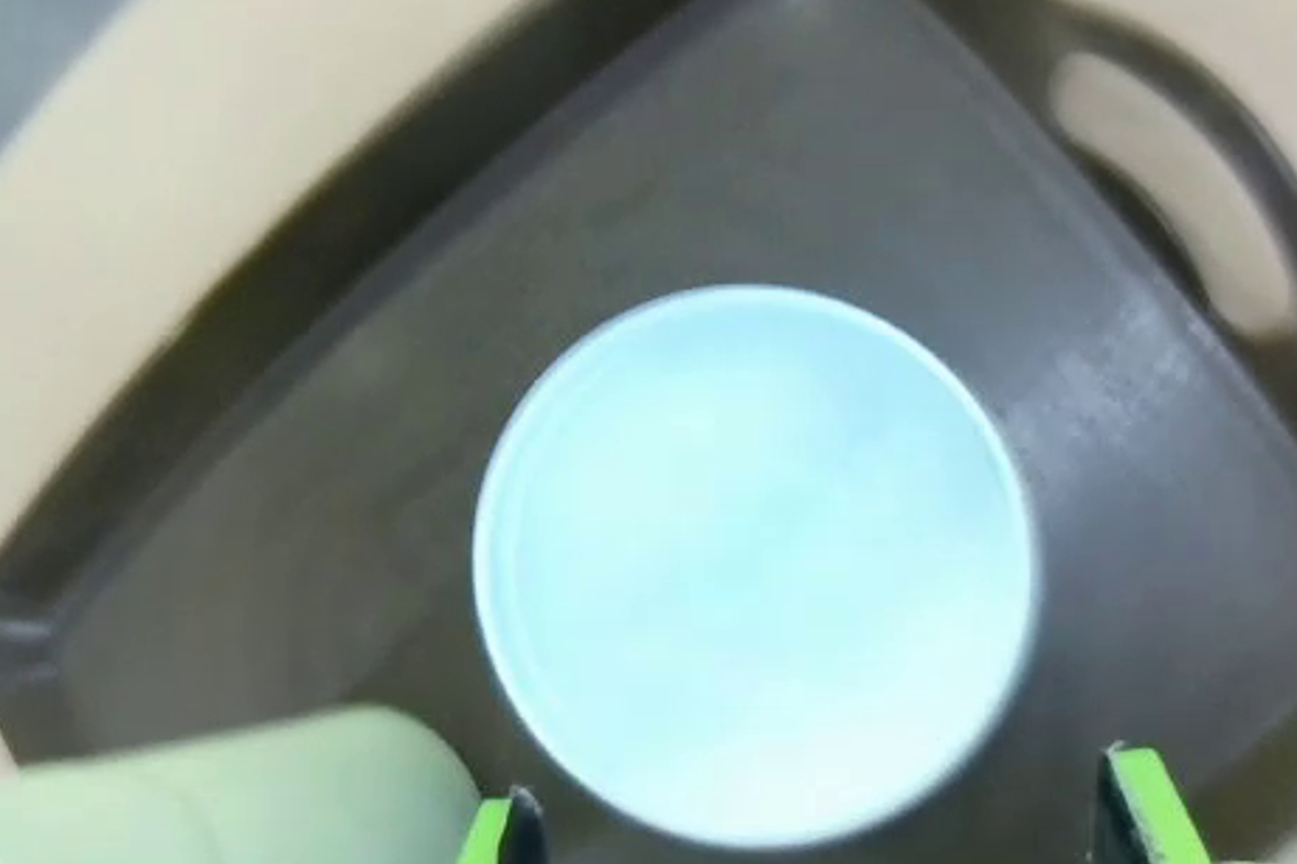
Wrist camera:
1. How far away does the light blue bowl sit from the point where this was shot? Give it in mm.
205 mm
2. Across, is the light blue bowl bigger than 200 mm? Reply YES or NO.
NO
